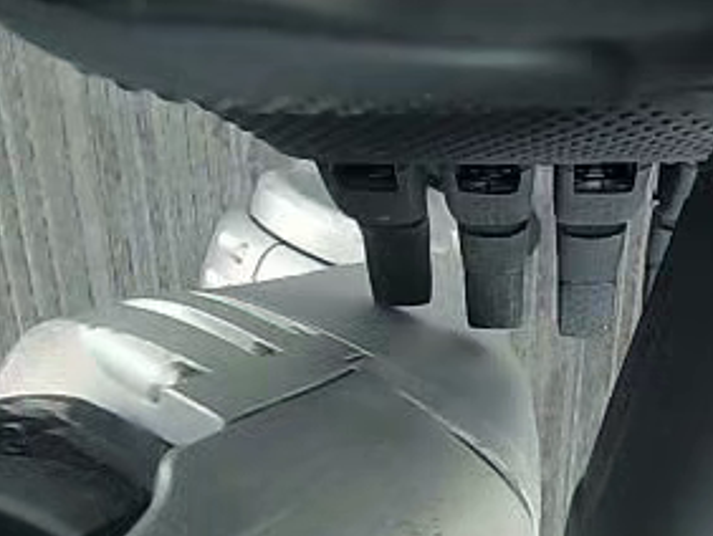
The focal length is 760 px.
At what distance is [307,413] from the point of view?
120 mm

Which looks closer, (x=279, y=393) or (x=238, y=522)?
(x=238, y=522)

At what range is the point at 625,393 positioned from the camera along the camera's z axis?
0.201 feet

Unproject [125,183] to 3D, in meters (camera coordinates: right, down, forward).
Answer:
(-0.161, -0.060, 0.624)

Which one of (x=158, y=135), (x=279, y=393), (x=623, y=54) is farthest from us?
(x=158, y=135)

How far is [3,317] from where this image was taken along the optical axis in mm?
664

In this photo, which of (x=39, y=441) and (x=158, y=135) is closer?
(x=39, y=441)

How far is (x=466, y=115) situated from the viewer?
0.092 metres

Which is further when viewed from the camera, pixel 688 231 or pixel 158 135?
pixel 158 135

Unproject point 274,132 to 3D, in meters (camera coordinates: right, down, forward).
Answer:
(-0.010, -0.017, 0.106)

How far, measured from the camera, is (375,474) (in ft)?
0.360

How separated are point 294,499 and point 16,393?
0.054 m

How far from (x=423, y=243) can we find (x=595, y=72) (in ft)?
0.443

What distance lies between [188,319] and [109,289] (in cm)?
52.4

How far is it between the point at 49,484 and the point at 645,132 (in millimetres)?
87

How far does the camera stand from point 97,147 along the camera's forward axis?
614mm

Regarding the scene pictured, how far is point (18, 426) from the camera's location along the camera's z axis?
11.8 cm

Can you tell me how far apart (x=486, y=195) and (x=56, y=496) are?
8.6 cm

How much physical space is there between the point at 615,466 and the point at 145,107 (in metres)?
0.581

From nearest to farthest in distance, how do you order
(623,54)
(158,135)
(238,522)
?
1. (623,54)
2. (238,522)
3. (158,135)

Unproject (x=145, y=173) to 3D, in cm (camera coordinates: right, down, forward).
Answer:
(-14.7, -6.7, 62.1)

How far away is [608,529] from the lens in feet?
0.207

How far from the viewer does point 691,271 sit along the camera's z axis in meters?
0.053
